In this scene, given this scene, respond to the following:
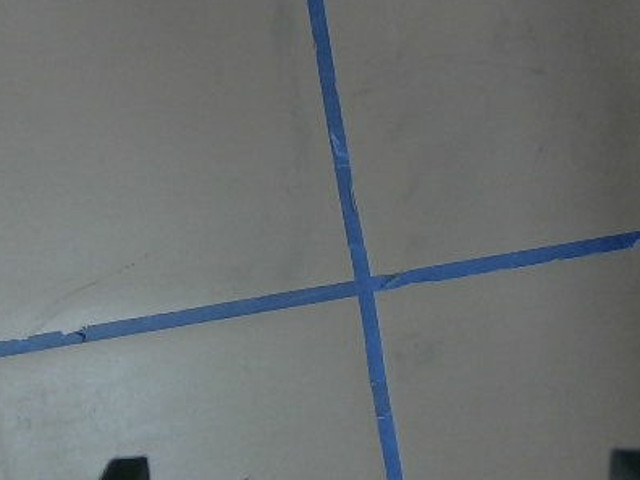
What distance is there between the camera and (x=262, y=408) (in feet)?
1.587

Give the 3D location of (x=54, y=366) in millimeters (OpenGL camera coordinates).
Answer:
(-167, -79, -477)

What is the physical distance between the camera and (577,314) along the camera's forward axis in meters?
0.483

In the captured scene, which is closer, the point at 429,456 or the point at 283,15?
the point at 283,15

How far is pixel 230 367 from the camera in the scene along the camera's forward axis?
480 millimetres

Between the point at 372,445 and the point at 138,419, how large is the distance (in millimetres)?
150

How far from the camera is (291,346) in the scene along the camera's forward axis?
0.480 m

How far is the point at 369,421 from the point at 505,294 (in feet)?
0.387

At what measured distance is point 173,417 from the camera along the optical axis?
48.3 centimetres

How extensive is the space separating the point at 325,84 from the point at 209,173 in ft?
0.299

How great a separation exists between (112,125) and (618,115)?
316 mm

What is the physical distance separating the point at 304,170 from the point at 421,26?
11.5 centimetres

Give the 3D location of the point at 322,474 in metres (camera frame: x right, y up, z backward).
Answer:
(0.002, -0.150, -0.490)

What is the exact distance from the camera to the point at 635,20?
464mm

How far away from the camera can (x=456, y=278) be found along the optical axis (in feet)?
1.569

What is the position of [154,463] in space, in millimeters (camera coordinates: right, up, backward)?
(-105, -141, -486)

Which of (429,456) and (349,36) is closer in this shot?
(349,36)

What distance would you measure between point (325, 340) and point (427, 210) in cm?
10.4

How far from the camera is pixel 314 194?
18.50 inches

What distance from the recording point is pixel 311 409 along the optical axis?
19.09 inches
